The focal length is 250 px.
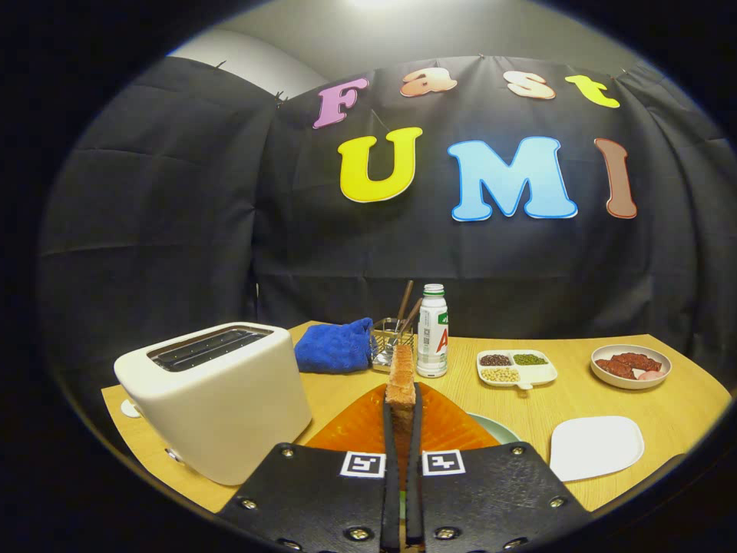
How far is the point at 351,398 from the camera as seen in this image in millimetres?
391

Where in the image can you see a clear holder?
(387, 342)

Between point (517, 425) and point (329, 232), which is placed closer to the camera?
point (517, 425)

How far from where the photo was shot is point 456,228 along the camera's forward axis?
2.172 feet

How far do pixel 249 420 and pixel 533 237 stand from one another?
0.72 m

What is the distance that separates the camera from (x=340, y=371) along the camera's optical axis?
0.48 metres

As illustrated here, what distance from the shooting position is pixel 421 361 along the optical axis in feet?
1.50

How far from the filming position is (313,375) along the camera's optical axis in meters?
0.48

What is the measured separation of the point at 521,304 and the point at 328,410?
1.849ft

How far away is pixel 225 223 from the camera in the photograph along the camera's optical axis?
0.93 m

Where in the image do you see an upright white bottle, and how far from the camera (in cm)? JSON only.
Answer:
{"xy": [432, 330], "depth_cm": 43.6}

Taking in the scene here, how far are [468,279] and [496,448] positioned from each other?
64.0 cm

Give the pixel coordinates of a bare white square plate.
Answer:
[595,448]

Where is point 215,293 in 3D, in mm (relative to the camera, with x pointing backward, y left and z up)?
(-904, 641, -69)

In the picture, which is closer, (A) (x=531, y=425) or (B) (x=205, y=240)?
(A) (x=531, y=425)

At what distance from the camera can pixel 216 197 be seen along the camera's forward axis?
2.826 feet

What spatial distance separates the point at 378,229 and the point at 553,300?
0.57 m

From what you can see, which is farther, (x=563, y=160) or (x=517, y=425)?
(x=563, y=160)

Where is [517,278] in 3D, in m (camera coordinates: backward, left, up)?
(-0.586, -0.395, -0.003)

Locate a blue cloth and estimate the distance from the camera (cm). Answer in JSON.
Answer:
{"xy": [335, 346], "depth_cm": 50.2}

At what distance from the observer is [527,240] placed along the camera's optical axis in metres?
0.56
